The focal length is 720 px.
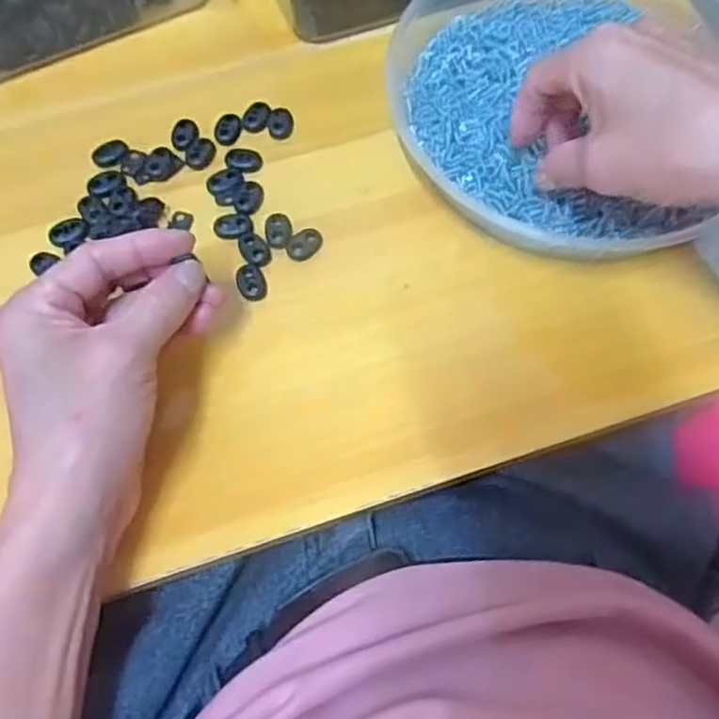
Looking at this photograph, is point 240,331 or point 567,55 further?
point 240,331

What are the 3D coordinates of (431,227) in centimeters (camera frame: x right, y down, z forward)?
(4.2, -7.7, 41.7)

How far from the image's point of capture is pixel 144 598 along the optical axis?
0.342 m

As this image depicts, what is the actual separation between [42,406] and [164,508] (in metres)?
0.091

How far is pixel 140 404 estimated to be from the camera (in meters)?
0.303

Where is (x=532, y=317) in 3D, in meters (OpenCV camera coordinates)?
(0.096, -0.023, 0.399)

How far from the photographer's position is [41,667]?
27.7 centimetres

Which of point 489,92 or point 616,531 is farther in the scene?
point 489,92

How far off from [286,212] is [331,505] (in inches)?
6.76

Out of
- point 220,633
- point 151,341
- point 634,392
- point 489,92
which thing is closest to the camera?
point 151,341

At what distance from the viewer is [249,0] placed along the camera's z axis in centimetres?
49.4

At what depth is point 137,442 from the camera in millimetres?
303

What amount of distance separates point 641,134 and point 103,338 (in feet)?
0.794

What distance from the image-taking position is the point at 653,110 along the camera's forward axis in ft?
0.978

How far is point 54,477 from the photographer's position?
281mm

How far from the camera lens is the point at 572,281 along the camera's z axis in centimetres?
40.5

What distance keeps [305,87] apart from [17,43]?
0.189m

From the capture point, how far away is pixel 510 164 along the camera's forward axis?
0.408m

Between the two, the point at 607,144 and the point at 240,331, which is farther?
the point at 240,331

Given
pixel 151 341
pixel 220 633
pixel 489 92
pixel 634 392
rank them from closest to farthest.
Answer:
pixel 151 341, pixel 220 633, pixel 634 392, pixel 489 92

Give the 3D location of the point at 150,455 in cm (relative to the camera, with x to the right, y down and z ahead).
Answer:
(-10.4, 4.8, 35.7)

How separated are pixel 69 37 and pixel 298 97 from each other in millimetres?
159

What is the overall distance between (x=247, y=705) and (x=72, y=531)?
3.88 inches
